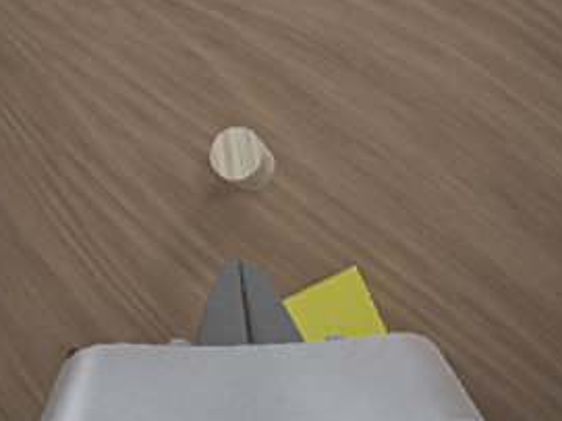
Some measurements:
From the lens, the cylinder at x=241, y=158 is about 26.6 centimetres away.
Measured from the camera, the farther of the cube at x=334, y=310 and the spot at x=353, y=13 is the spot at x=353, y=13.
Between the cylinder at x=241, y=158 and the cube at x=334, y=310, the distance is 11.2 centimetres.
